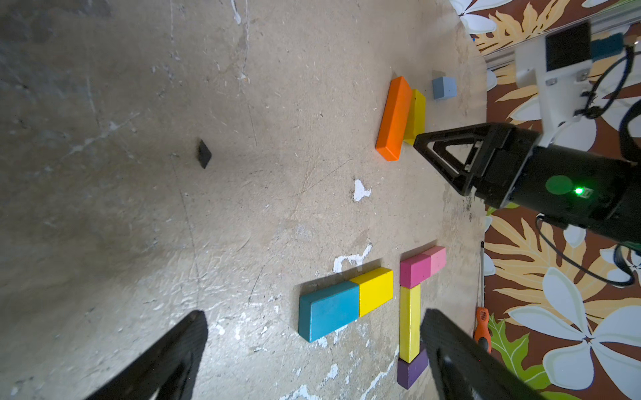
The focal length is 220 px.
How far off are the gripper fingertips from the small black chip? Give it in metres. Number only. 0.106
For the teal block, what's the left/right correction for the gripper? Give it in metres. right: 0.009
